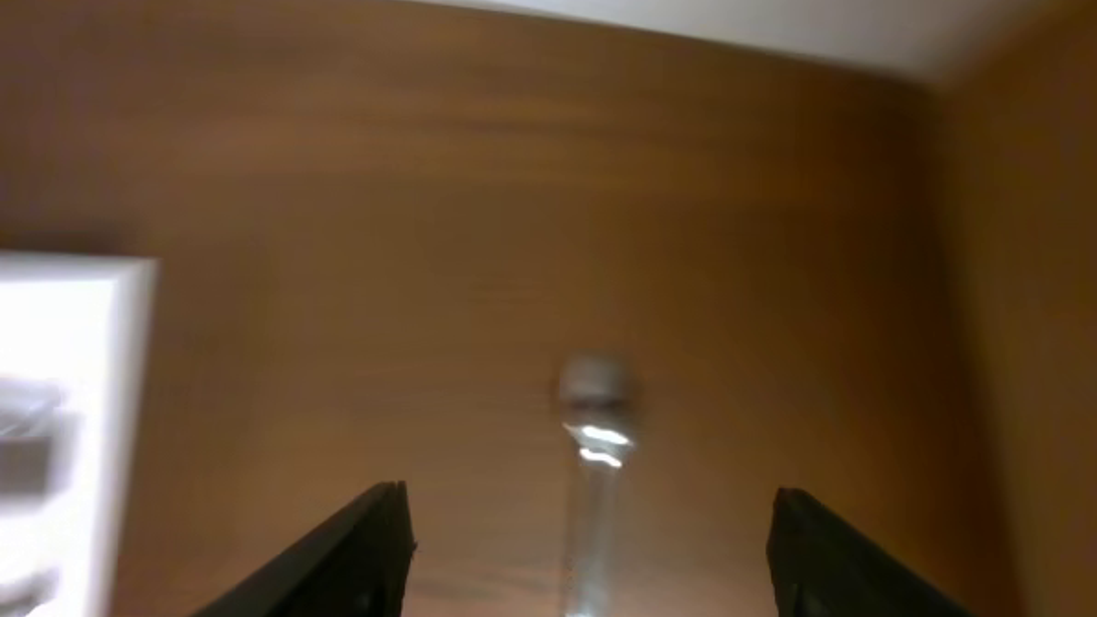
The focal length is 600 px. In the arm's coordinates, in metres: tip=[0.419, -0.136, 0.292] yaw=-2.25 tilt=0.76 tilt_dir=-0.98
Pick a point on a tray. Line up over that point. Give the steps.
Tray: pixel (74, 389)
Spot straight below the gripper: (456, 484)
Gap right in the image ≈ -0.192 m
Gap up in the image ≈ 0.045 m
Image right, in the arm's axes = (cos(yaw), sin(yaw)) = (cos(-2.25), sin(-2.25)) = (-0.628, -0.778)
Image up, in the arm's axes = (-sin(yaw), cos(yaw)) = (0.778, -0.628)
Move = gap right · image right + gap up · image up = -0.192 · (-0.628, -0.778) + 0.045 · (0.778, -0.628) = (0.156, 0.121) m
New position = tip + move = (0.419, -0.136) + (0.156, 0.121) = (0.575, -0.015) m
Length of the move = √(0.156² + 0.121²) = 0.197 m
Already lined up (within 0.02 m)? 0.197 ≥ 0.02, so no
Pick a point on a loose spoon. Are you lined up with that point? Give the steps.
Loose spoon: pixel (593, 463)
Spot straight below the gripper: (456, 484)
Gap right in the image ≈ 0.089 m
Gap up in the image ≈ 0.014 m
Image right, in the arm's axes = (cos(yaw), sin(yaw)) = (cos(-2.25), sin(-2.25)) = (-0.628, -0.778)
Image up, in the arm's axes = (-sin(yaw), cos(yaw)) = (0.778, -0.628)
Move = gap right · image right + gap up · image up = 0.089 · (-0.628, -0.778) + 0.014 · (0.778, -0.628) = (-0.045, -0.078) m
New position = tip + move = (0.419, -0.136) + (-0.045, -0.078) = (0.374, -0.214) m
Length of the move = √((-0.045)² + (-0.078)²) = 0.090 m
Lined up (within 0.02 m)? 0.090 ≥ 0.02, so no
